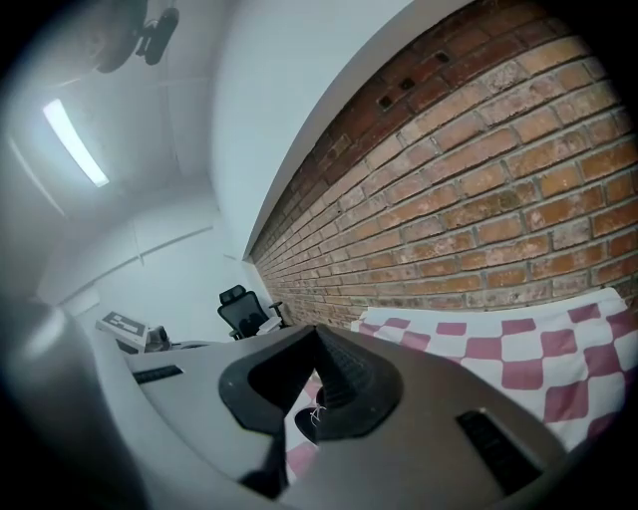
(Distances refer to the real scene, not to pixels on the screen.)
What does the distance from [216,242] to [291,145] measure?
7.275ft

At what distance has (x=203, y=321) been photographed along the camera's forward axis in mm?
1733

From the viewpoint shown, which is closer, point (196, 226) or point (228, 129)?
point (228, 129)

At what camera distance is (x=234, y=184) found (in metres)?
1.02

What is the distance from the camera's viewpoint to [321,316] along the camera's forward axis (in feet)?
3.46

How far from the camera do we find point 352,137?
0.40 metres

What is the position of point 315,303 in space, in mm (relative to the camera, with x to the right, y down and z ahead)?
(-33, 354, 1041)

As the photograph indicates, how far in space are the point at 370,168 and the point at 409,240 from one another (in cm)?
24.1

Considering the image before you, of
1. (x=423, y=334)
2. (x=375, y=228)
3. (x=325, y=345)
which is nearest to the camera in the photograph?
(x=325, y=345)

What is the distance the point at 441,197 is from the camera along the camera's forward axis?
29.5 centimetres

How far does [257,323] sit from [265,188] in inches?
64.60

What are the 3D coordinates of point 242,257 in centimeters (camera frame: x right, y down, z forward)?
(-104.6, 5.3, 190.5)

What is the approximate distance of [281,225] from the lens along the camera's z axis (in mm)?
974

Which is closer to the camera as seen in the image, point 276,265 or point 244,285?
point 276,265

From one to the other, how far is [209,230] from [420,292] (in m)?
2.62

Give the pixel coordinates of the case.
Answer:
(309, 425)

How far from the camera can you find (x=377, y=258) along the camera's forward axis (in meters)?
0.51

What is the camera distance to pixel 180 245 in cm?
176.3
